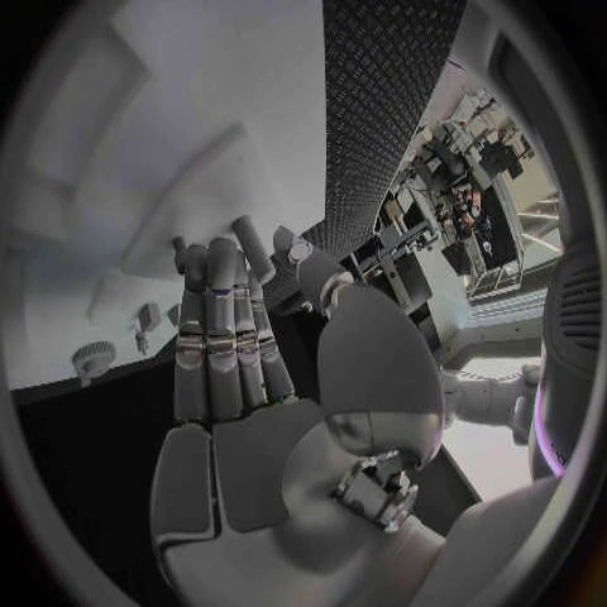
### Guess how far the spot at pixel (x=296, y=225) is from the lens.
Options: 47.7 cm | 30.8 cm | 12.8 cm | 19.9 cm
19.9 cm

### Let me know the depth of the spot at pixel (x=343, y=252).
Options: 11.8 cm | 18.8 cm | 29.8 cm | 47.4 cm
47.4 cm

### please estimate depth for the spot at pixel (x=165, y=199)
Options: 7.1 cm | 14.9 cm
7.1 cm

### Along the viewing direction, how far away is the spot at pixel (x=364, y=124)?
Options: 10.8 cm | 15.5 cm
10.8 cm

